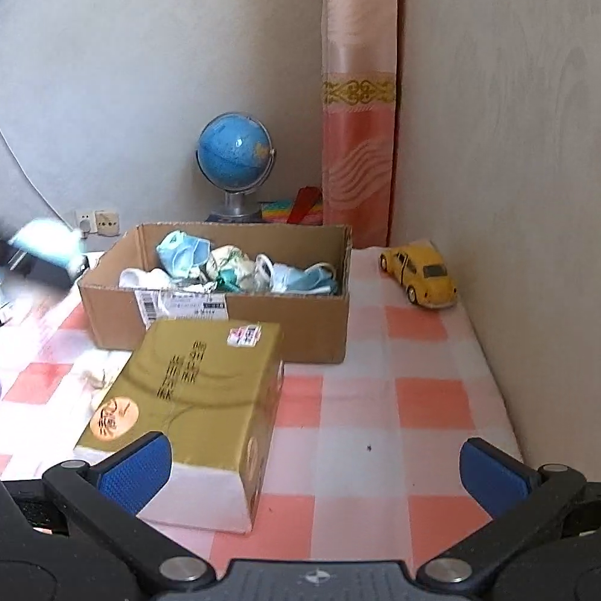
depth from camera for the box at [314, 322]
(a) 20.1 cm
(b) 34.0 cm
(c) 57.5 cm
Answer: (b) 34.0 cm
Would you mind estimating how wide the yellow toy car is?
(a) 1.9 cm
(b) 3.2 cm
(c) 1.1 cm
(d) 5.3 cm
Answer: (d) 5.3 cm
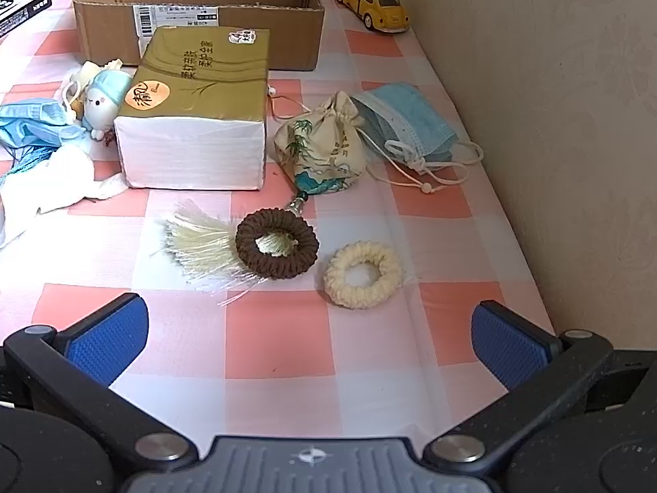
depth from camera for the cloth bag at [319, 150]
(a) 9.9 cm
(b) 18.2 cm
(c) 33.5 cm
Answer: (c) 33.5 cm
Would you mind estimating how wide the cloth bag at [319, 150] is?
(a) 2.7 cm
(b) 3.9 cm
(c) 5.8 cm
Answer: (c) 5.8 cm
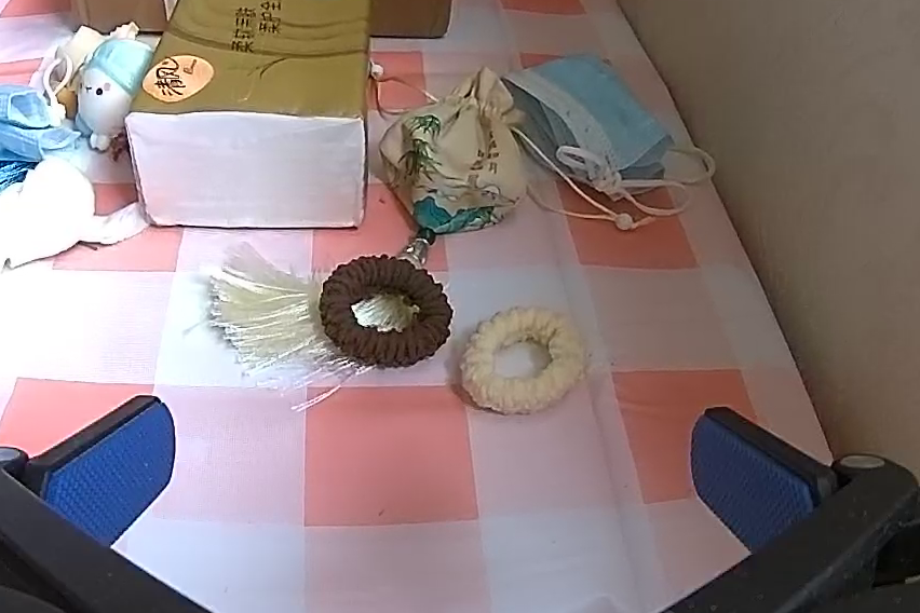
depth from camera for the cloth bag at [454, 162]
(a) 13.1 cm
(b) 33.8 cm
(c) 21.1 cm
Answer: (b) 33.8 cm
